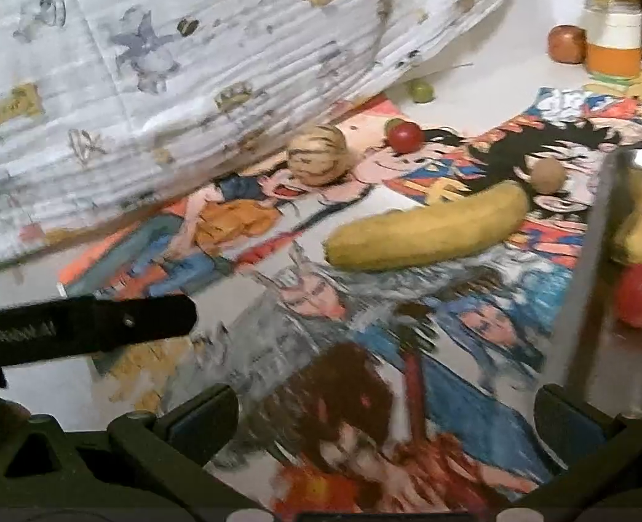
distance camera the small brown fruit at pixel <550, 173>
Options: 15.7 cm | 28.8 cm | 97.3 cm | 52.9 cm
28.8 cm

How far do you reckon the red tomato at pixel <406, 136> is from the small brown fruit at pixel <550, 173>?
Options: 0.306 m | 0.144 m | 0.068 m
0.144 m

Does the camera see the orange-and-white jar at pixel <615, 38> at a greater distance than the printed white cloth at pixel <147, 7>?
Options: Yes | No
Yes

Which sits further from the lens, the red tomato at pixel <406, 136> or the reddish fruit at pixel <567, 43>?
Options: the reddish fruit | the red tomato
the reddish fruit

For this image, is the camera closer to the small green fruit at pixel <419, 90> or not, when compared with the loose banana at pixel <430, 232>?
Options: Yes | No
No

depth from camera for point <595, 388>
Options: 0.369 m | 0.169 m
0.169 m

